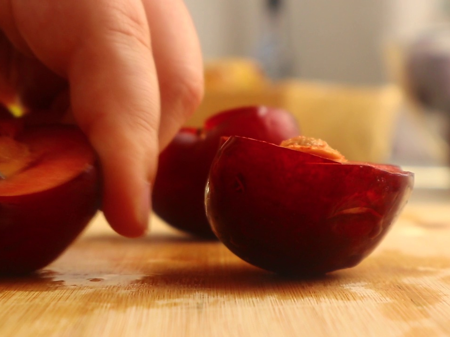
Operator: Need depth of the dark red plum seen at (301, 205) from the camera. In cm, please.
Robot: 24.5 centimeters.
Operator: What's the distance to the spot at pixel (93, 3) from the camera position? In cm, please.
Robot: 27.2 centimeters.
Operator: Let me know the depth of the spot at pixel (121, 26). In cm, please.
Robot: 27.1 centimeters.
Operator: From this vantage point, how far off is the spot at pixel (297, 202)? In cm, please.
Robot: 24.5 centimeters.
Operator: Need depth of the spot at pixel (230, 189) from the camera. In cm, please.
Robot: 25.2 centimeters.
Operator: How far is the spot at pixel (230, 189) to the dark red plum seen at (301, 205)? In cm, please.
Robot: 1.9 centimeters.
